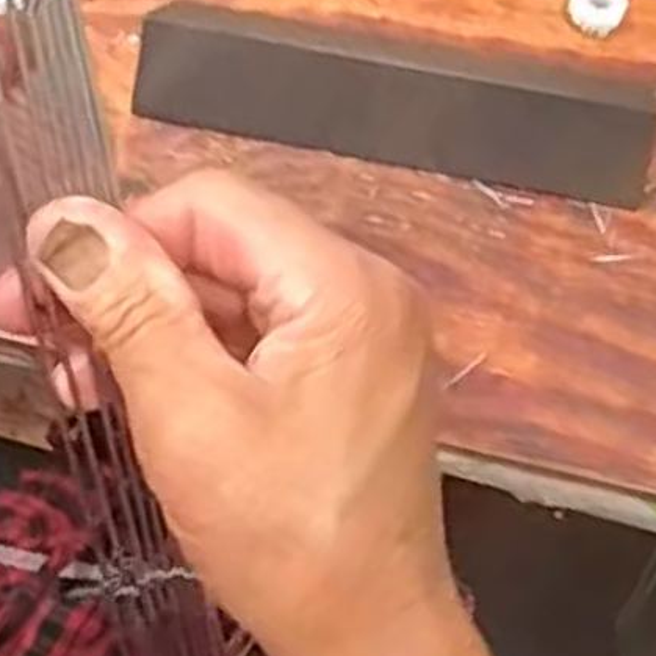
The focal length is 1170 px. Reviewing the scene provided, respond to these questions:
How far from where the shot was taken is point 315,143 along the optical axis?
0.446 meters

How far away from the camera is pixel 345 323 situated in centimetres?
25.3

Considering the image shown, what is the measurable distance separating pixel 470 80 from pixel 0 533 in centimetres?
31.1

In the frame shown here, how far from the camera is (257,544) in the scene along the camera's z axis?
9.57 inches

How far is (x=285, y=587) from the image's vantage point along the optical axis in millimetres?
244

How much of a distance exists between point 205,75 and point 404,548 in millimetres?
244

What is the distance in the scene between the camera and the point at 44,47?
0.790ft

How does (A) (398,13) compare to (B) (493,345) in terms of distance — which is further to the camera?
(A) (398,13)

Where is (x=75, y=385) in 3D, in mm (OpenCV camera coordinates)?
(-62, 14, 294)

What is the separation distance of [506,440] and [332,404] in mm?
172

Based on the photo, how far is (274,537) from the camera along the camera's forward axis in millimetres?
243

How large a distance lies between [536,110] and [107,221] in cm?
21.3

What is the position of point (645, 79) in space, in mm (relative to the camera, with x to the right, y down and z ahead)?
(124, -97, 446)

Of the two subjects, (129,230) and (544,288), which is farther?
(544,288)

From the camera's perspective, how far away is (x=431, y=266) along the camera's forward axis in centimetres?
42.5

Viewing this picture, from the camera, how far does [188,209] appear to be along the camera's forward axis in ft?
0.868

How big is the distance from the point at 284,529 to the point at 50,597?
30.1 centimetres

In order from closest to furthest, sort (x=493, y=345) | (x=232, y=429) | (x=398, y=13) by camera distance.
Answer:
(x=232, y=429), (x=493, y=345), (x=398, y=13)

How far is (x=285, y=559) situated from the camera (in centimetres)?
24.3

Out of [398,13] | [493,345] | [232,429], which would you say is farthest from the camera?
[398,13]

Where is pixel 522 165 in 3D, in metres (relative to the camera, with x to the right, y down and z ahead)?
(0.073, -0.061, 0.432)

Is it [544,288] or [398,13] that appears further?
[398,13]
